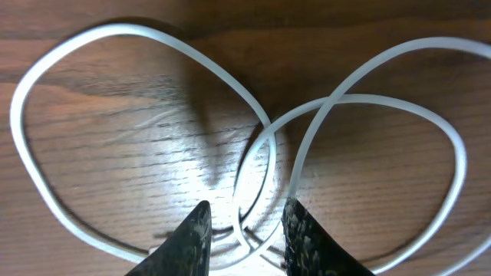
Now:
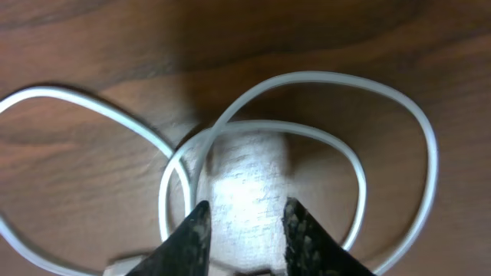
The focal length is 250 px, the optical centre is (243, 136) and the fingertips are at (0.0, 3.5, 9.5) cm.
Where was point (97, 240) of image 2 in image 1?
[150, 212]
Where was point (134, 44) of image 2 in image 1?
out of view
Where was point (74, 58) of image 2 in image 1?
out of view
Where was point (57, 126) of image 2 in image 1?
[137, 75]
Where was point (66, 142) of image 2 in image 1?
[143, 96]
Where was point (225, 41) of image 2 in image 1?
out of view
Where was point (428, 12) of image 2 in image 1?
out of view
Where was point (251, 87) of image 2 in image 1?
[383, 50]
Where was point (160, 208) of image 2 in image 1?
[232, 185]
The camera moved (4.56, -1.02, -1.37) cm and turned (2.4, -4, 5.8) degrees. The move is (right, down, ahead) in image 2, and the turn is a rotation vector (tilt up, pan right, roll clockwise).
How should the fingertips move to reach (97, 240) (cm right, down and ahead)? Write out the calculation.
In image 1: (150, 212)
Lens distortion: small
Without the rotation = (150, 212) rotated by (-2.4, 4, -5.8) degrees = (177, 230)
Disparity in x = 177 - 97 = 80 px
Pixels from centre = 177 - 243 = -66 px
Depth = (focal length * move right - pixels from centre * move ahead) / disparity = (250 * 4.56 - (-66) * (-1.37)) / 80 = (1140 - 90.42) / 80 = 1049.58 / 80 = 13.1 cm
Right of the camera ~ -7.8 cm
Down from the camera ~ 5.5 cm
Offset = (right, down, depth) - fingertips = (-7.8, 5.5, 13.1) - (0.0, 3.5, 9.5) = (-7.8, 2.0, 3.6) cm
Between the fingers? no
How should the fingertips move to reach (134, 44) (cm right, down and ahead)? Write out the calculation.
In image 1: out of view, so can't triangulate
Depth ~ 9.0 cm
Right of the camera = (x - centre x) * depth / focal length = (134 - 243) * 9.0 / 250 = -3.9 cm
Down from the camera = (y - centre y) * depth / focal length = (44 - 136) * 9.0 / 250 = -3.3 cm
Offset = (right, down, depth) - fingertips = (-3.9, -3.3, 9.0) - (0.0, 3.5, 9.5) = (-3.9, -6.8, -0.5) cm
Between the fingers? no
